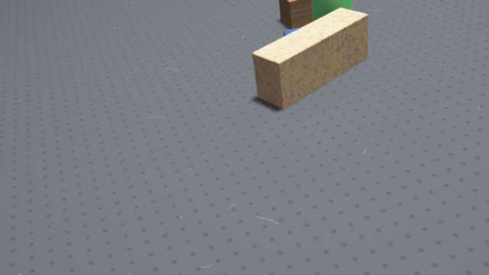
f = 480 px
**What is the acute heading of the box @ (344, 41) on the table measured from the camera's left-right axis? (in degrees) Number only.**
41

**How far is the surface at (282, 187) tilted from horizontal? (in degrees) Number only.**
0

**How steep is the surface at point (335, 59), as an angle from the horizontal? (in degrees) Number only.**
90

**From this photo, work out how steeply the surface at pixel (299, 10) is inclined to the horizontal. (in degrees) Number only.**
90

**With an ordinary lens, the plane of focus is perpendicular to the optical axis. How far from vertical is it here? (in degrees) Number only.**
35

